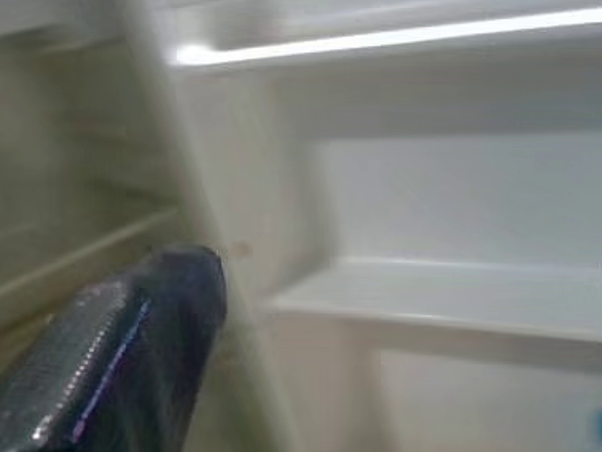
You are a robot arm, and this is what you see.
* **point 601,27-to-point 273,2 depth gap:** 5.7 inches
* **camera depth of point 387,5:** 15.7 inches
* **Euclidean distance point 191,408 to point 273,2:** 15.8 inches
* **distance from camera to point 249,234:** 19.9 inches
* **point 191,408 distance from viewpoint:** 3.6 inches
